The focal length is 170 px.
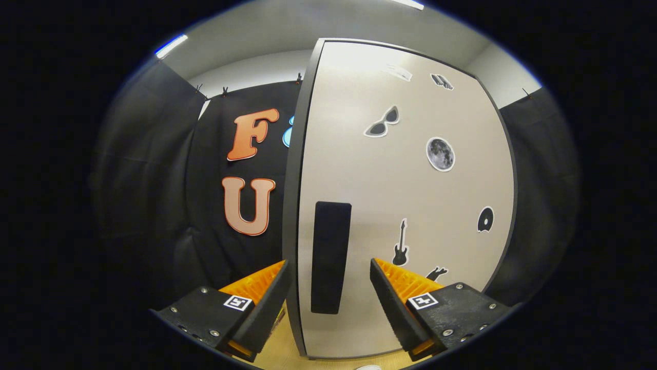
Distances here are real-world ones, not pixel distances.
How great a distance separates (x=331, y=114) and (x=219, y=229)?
84.1cm

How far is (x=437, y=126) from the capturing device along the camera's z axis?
17.8 centimetres

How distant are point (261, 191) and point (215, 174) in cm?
30.8

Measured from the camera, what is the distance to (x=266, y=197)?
0.70 m

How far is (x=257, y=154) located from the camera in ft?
2.39

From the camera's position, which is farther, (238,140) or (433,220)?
(238,140)

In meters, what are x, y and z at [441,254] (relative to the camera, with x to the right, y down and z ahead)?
(0.138, 0.090, 0.167)

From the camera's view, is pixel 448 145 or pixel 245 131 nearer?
pixel 448 145

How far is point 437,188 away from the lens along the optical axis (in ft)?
0.57

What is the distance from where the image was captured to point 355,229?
0.17 metres

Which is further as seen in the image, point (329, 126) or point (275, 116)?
point (275, 116)

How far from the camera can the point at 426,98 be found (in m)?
0.18

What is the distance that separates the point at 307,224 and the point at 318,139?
102 millimetres

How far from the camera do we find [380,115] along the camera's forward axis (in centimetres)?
17.6

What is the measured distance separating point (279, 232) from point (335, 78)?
0.67 m

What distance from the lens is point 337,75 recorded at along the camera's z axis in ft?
0.59

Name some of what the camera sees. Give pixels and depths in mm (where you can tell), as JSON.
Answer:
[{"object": "black vertical handle", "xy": [331, 257]}, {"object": "shoe cabinet door", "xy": [410, 206], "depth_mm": 170}]

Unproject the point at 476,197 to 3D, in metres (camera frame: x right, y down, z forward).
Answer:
(0.202, 0.009, 0.173)
